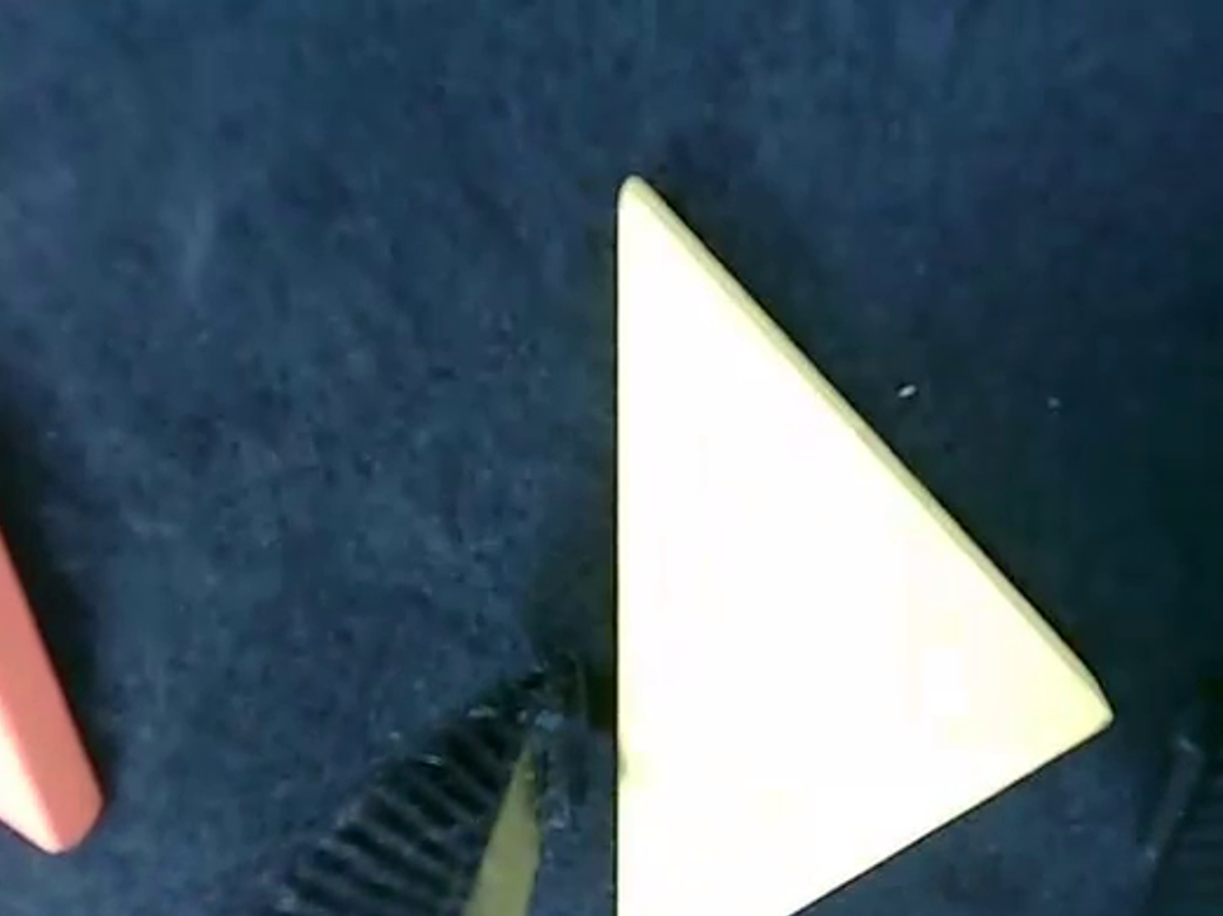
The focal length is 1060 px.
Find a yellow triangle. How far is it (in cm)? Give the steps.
Location: (841, 679)
Endpoints: (620, 594), (1017, 594)
Size in the image = 1017 - 620 = 397 px
True size ≈ 4.0 cm
Distance = focal length * true size / size in the image = 1060 * 4.0 / 397 = 10.7 cm
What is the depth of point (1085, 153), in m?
0.09
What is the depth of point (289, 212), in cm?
9.2
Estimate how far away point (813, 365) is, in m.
0.10
